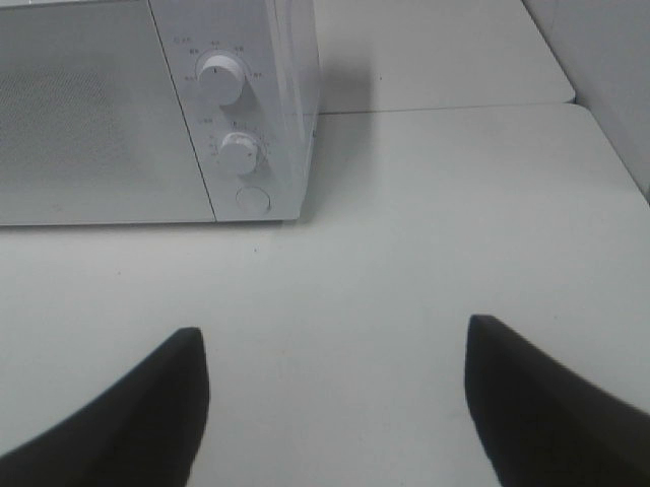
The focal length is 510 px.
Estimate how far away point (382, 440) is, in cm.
38.5
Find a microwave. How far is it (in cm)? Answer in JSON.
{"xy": [149, 111], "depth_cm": 45.7}
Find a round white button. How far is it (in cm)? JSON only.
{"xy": [221, 76], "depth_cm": 41.3}
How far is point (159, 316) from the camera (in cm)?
48.8
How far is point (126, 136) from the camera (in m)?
0.48
